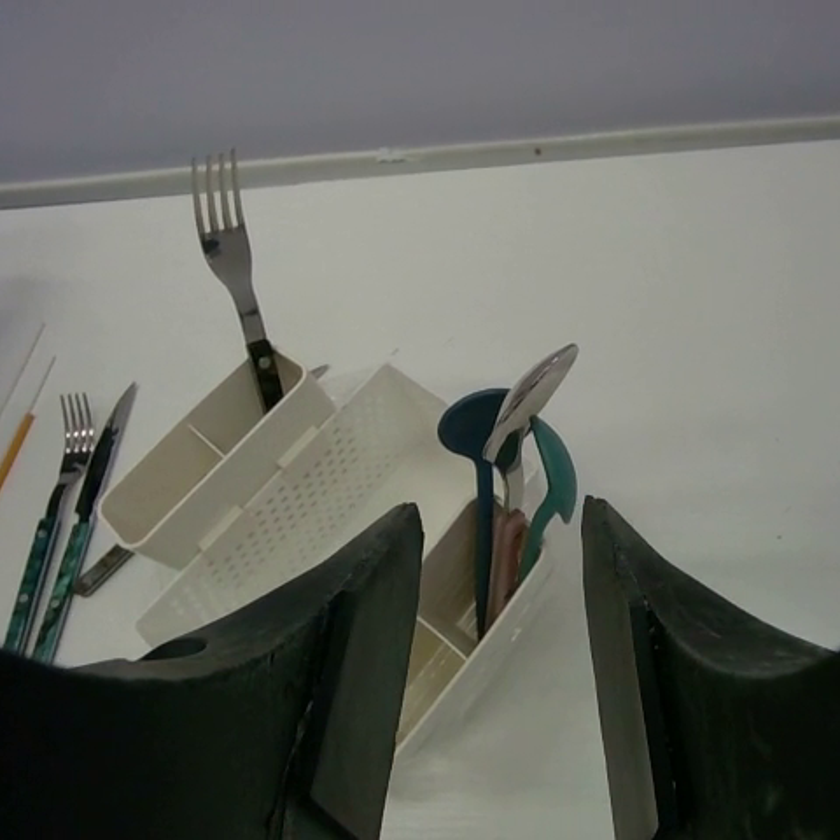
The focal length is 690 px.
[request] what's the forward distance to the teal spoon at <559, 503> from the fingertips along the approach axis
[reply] Roughly 6.5 cm.
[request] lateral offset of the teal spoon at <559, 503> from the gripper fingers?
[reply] 1.8 cm to the right.
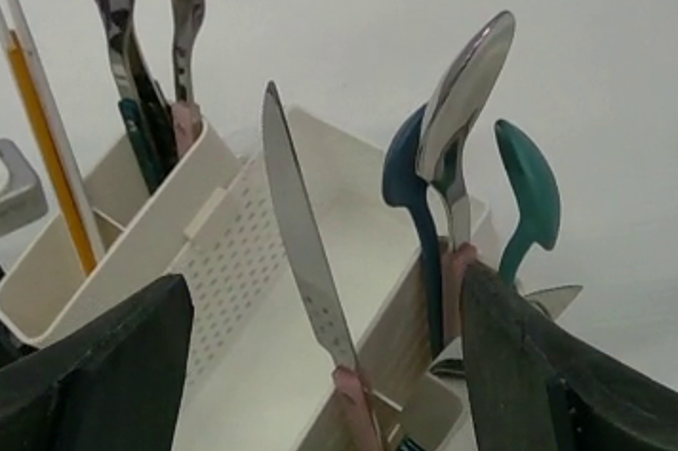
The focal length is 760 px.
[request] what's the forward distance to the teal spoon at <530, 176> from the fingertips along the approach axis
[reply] Roughly 6.5 cm.
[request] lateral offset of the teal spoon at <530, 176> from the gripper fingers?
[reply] 5.9 cm to the right.
